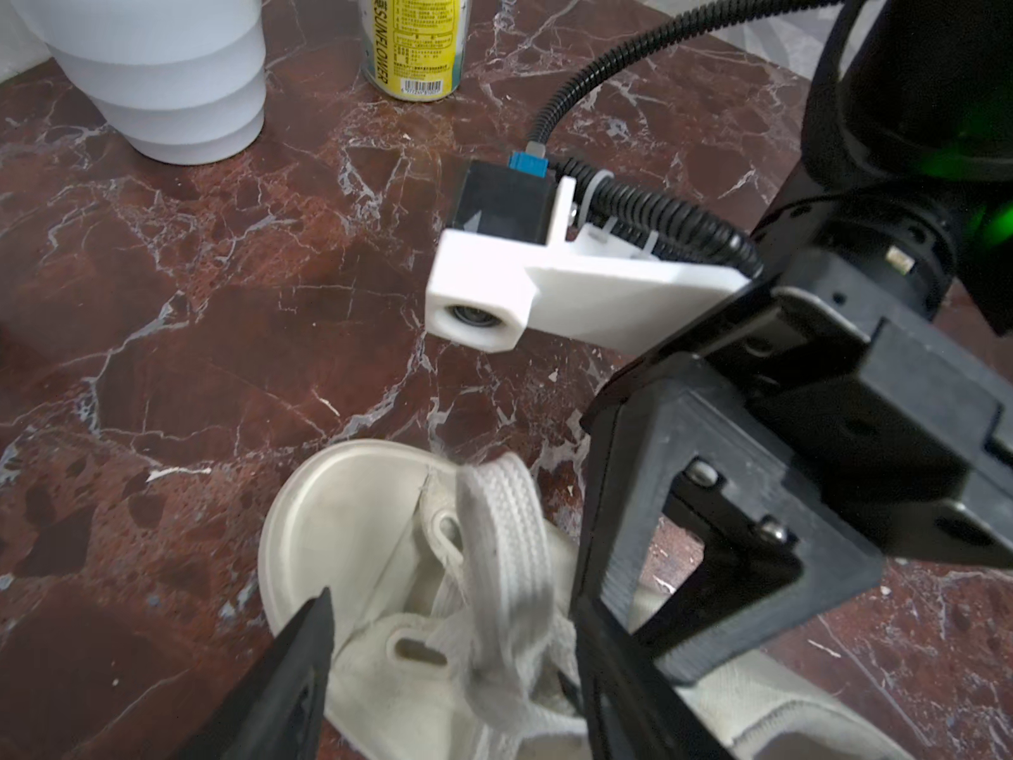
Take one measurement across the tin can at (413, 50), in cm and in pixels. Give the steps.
Real size ≈ 7.4 cm
Edges: (364, 50), (463, 50)
Apparent size = 463 − 364 = 99 px
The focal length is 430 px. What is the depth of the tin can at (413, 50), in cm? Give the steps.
Depth = focal length × real size / apparent size = 430 × 7.4 / 99 = 32.1 cm
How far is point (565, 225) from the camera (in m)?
0.12
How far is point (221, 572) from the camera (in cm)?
18.4
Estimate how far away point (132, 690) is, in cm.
16.4
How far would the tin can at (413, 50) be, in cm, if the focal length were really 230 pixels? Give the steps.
Depth = focal length × real size / apparent size = 230 × 7.4 / 99 = 17.2 cm
